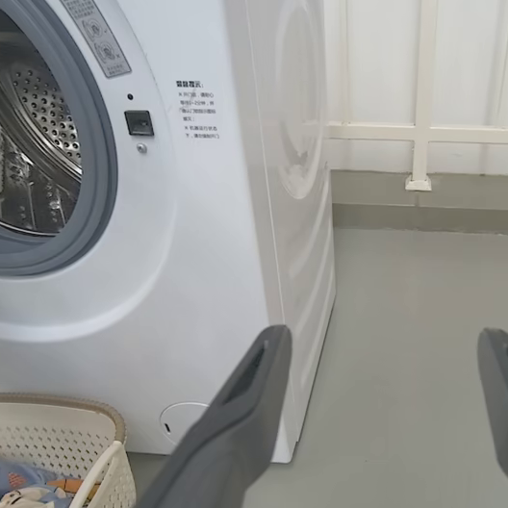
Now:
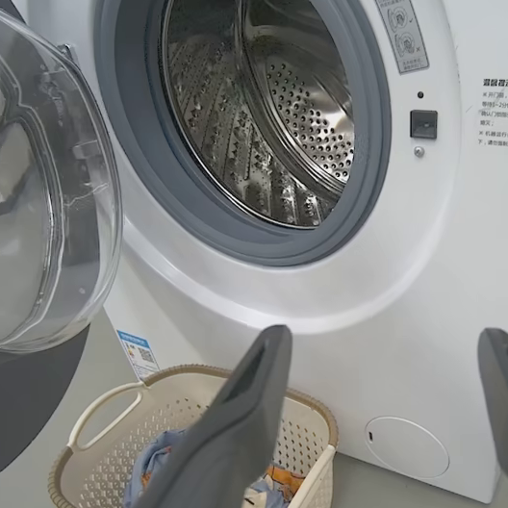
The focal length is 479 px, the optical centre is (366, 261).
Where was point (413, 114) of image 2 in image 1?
[127, 114]
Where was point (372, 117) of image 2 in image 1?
[90, 119]
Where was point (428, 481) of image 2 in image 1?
hidden
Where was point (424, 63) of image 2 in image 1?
[127, 68]
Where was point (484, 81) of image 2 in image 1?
[177, 83]
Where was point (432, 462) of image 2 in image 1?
hidden
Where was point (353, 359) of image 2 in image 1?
[126, 355]
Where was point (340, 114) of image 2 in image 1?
hidden
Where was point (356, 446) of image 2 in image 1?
[151, 441]
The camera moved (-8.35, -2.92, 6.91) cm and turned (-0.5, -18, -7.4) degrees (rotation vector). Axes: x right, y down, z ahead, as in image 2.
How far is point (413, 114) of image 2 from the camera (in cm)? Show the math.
Same point in image 1: (127, 114)
Lens distortion: small
Without the rotation = (127, 114) rotated by (0.5, 18, 7.4) degrees = (312, 105)
Shift in x = 312 - 413 = -101 px
Pixels from centre = 312 - 366 = -54 px
Depth = (focal length * move right - pixels from centre * move ahead) / shift = (479 * (-8.35) - (-54) * 6.91) / (-101) = (-3999.65 - (-373.14)) / (-101) = -3626.51 / (-101) = 35.9 cm
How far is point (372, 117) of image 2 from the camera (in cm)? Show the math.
Same point in image 1: (90, 119)
Lens distortion: small
Without the rotation = (90, 119) rotated by (0.5, 18, 7.4) degrees = (282, 109)
Shift in x = 282 - 372 = -90 px
Pixels from centre = 282 - 366 = -84 px
Depth = (focal length * move right - pixels from centre * move ahead) / shift = (479 * (-8.35) - (-84) * 6.91) / (-90) = (-3999.65 - (-580.44)) / (-90) = -3419.21 / (-90) = 38.0 cm
